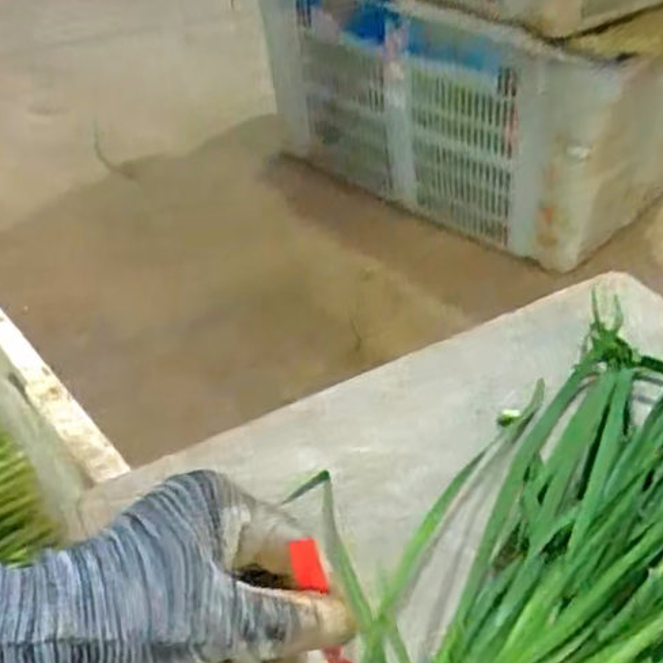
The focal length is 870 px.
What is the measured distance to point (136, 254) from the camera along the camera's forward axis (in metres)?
1.46

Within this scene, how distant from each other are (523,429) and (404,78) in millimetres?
920

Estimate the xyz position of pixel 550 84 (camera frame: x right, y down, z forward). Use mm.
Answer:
(285, -319, 1120)

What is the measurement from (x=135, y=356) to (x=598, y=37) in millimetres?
729

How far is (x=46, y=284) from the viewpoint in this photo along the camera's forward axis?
1407mm

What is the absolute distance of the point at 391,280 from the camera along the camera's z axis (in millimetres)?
1375

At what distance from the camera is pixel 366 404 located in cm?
55.0

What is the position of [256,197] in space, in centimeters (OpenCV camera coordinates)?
(-13.3, -23.7, 156.2)

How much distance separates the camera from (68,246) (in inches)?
57.42

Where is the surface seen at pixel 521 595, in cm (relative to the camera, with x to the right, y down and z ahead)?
(8.5, 11.8, 37.8)

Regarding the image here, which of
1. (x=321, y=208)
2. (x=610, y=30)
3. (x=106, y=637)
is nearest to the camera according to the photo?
(x=106, y=637)

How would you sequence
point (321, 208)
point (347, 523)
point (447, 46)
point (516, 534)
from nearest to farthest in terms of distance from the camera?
point (516, 534)
point (347, 523)
point (447, 46)
point (321, 208)

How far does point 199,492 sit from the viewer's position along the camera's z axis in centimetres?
33.2

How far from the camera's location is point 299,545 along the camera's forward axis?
1.108 feet

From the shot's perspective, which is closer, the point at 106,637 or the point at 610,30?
the point at 106,637

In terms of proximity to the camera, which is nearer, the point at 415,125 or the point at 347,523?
the point at 347,523

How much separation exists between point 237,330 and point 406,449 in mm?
883

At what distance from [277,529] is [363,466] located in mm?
179

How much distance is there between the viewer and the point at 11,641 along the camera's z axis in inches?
11.50

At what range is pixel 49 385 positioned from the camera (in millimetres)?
607

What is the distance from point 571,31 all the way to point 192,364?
0.65 meters

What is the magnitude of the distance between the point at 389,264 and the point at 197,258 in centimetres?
31.6

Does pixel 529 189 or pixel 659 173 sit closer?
pixel 529 189
